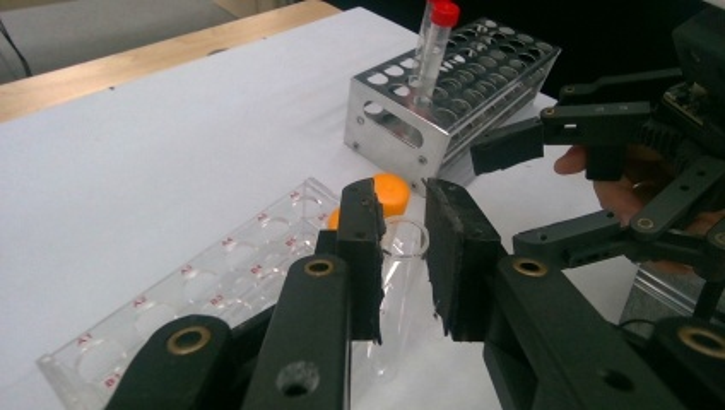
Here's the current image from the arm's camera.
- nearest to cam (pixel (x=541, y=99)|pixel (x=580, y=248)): pixel (x=580, y=248)
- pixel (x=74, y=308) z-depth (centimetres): 23.3
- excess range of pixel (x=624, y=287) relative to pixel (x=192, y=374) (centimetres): 25.0
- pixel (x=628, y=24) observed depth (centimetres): 75.4
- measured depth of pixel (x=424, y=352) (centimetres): 24.4
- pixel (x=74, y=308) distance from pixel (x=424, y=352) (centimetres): 22.6
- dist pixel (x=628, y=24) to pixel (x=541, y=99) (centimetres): 48.2
